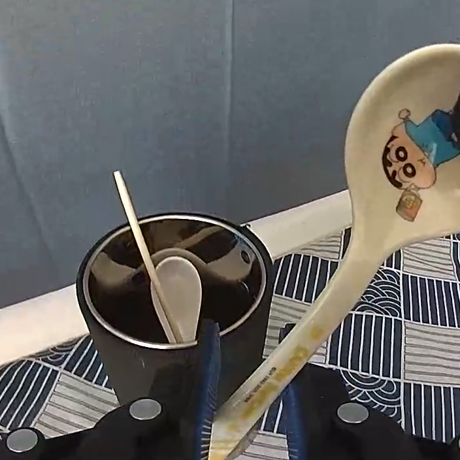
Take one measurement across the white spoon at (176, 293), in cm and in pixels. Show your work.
Real size ≈ 4.5 cm
Opposite edges: (172, 323), (181, 256)
Size in pixels = √((181 - 172)² + (323 - 256)²) = 68 px
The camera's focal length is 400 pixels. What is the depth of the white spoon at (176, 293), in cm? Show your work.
Distance from the camera = focal length × real size / size in pixels = 400 × 4.5 / 68 = 26.5 cm
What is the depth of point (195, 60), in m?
0.320
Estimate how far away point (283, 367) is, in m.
0.105
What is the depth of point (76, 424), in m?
0.284
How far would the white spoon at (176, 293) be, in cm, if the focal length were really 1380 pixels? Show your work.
Distance from the camera = focal length × real size / size in pixels = 1380 × 4.5 / 68 = 91.3 cm
